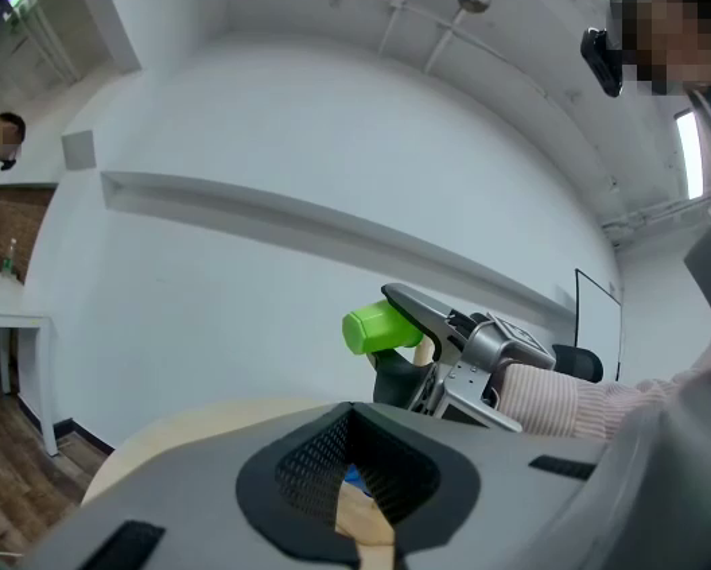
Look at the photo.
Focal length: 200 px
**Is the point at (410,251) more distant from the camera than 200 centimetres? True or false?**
false

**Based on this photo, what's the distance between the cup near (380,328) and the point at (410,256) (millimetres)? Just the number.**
846

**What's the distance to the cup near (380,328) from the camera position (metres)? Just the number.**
0.213

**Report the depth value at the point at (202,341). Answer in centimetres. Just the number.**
71.3

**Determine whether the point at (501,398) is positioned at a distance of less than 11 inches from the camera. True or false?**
true

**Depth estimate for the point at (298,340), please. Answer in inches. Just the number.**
32.1

